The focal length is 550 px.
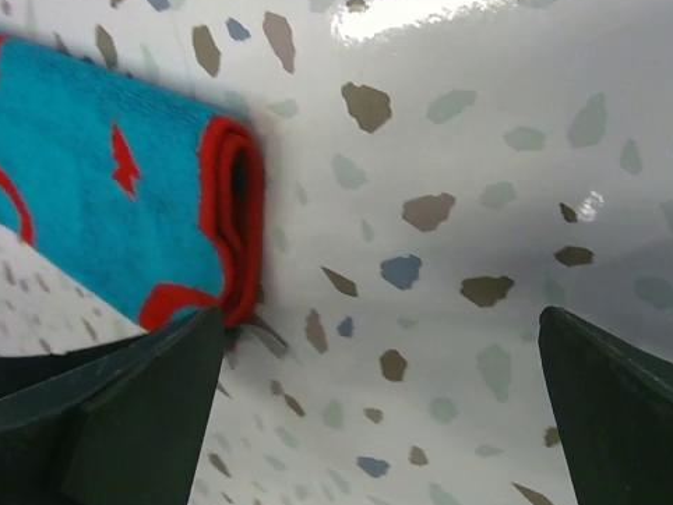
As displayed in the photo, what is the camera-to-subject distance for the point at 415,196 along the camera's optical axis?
0.174 metres

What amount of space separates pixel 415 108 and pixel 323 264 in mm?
76

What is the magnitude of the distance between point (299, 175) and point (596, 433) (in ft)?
0.445

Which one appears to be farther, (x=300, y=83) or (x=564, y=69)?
(x=300, y=83)

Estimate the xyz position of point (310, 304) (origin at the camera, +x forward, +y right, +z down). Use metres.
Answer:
(0.229, -0.010, 0.022)

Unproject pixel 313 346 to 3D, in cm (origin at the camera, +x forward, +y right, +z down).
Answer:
(23.9, -1.0, 4.1)

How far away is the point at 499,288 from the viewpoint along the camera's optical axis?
166 mm

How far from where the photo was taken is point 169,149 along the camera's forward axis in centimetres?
22.1

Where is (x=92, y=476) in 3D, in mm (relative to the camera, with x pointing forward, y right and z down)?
(87, -37, 35)

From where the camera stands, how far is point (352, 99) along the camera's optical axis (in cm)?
17.7

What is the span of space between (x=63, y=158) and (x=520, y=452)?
25.8cm

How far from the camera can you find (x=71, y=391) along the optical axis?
0.303 ft

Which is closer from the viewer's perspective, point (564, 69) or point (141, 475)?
point (141, 475)

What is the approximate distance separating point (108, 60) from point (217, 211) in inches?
4.12

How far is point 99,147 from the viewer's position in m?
0.260

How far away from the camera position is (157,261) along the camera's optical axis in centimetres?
27.0

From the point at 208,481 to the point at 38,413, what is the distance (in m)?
0.315

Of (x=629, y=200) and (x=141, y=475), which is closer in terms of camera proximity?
(x=141, y=475)

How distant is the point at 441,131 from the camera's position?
160mm

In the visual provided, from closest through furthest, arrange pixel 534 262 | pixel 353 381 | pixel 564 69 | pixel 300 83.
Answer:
pixel 564 69 < pixel 534 262 < pixel 300 83 < pixel 353 381

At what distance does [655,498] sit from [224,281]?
0.185 meters

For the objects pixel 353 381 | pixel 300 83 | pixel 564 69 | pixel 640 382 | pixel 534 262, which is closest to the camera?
pixel 640 382

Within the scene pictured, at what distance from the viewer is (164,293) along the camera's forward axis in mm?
279
